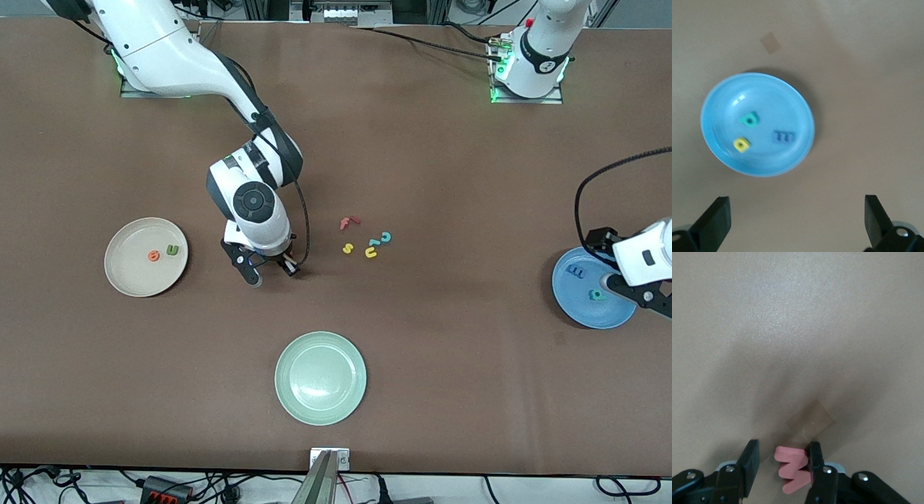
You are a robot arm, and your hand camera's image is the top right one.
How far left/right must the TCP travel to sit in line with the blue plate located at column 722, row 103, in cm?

Estimate: 15.0 centimeters left.

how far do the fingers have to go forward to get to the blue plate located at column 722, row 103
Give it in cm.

Roughly 24.4 centimeters.

